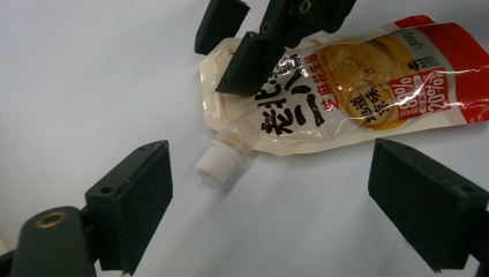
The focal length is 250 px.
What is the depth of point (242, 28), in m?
0.201
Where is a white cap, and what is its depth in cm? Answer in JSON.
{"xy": [223, 159], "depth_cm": 12.8}
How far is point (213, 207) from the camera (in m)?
0.131
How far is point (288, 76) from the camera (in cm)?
15.7
